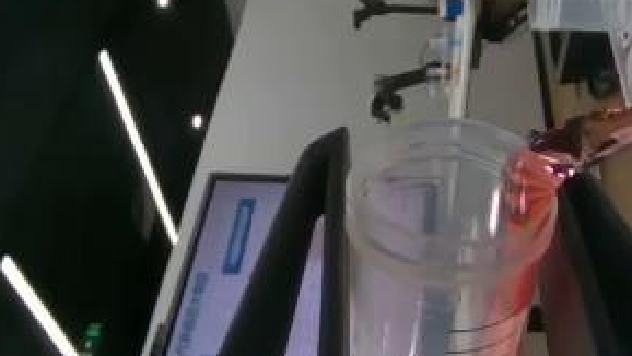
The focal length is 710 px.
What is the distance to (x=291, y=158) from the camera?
163.16 inches

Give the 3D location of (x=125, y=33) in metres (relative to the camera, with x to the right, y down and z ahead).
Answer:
(-1.553, -1.194, 6.009)

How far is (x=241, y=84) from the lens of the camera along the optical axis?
4527 mm

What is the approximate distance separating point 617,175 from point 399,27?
2.194 metres

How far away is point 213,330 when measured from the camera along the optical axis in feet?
10.385

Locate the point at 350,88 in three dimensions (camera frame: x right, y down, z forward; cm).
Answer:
(23.0, -55.9, 441.5)

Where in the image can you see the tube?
(445, 319)

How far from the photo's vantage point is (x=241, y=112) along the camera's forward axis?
14.398ft

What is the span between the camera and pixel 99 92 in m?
5.757

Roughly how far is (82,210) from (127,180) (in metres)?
0.633

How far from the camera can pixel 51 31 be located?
5.217 meters

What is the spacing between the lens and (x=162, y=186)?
664.9 centimetres

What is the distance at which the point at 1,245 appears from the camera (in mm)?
4860

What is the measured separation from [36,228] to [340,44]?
8.261 ft
